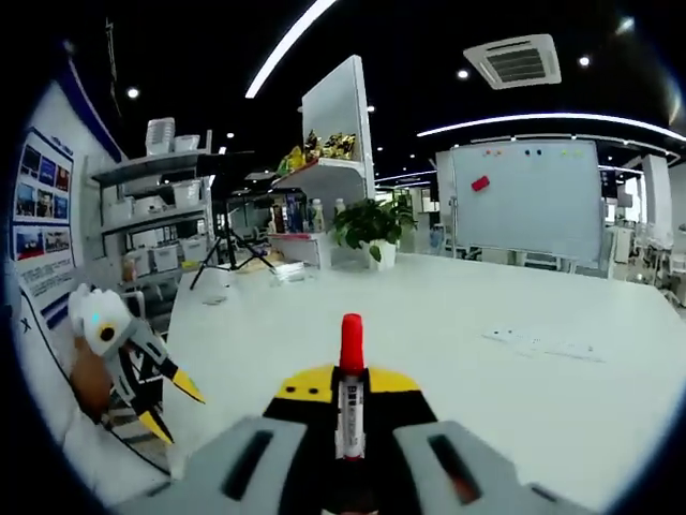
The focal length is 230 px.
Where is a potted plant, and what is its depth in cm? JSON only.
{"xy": [370, 225], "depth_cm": 86.5}
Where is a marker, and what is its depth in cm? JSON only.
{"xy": [351, 364], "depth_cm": 10.8}
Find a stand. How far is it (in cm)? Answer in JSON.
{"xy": [234, 267], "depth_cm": 107.5}
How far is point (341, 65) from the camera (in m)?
1.109
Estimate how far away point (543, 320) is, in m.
0.370
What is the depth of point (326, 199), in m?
1.474
